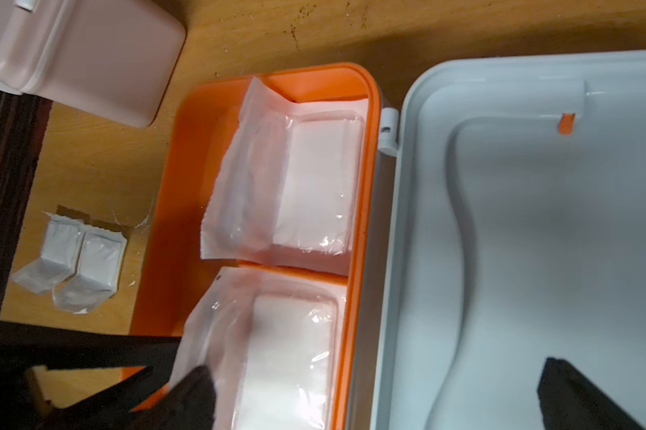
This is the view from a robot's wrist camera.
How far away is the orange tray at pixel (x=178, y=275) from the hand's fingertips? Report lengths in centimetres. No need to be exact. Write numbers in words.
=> Twenty centimetres
